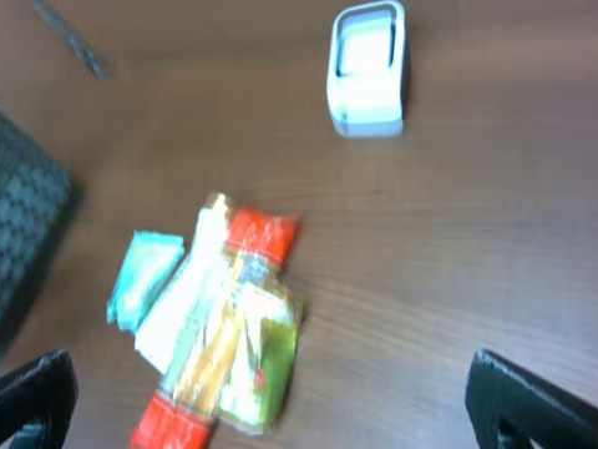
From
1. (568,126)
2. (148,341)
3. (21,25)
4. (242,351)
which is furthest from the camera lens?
(21,25)

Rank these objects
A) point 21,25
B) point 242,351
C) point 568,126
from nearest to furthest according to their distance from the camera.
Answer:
point 242,351, point 568,126, point 21,25

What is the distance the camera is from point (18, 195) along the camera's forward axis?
58.1cm

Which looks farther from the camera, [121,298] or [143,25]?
[143,25]

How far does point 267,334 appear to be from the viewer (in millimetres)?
408

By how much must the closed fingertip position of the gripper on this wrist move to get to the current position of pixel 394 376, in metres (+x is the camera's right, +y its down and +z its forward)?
(0.095, 0.106, 0.288)

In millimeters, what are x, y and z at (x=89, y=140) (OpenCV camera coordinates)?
(-424, -170, 784)

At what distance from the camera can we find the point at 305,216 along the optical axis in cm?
50.2

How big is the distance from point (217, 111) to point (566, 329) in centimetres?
54.9

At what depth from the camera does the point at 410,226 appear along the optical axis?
1.462 ft

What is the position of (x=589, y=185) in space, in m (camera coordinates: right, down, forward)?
(0.273, -0.037, 0.398)

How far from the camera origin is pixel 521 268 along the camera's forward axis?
15.21 inches

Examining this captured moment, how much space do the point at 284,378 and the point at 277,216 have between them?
200 millimetres

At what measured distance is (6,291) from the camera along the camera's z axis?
58.3 centimetres

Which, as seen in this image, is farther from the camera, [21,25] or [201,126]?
[21,25]

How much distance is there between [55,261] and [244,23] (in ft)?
1.682

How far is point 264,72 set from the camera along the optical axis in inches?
26.17

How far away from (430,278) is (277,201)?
0.215 meters

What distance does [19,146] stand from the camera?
0.571 m

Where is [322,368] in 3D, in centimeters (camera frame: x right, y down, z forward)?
(2.2, 14.5, 41.0)

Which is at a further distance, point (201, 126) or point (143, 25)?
point (143, 25)

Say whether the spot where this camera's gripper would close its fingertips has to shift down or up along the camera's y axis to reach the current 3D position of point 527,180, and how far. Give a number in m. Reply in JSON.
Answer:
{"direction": "up", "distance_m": 0.079}

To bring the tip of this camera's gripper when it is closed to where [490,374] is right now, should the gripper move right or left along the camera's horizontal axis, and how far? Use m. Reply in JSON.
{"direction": "right", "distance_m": 0.047}

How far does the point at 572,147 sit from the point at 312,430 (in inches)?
14.91

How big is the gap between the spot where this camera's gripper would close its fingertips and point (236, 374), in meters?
0.323

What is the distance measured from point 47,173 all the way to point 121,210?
0.131 metres

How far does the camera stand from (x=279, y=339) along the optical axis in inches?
16.39
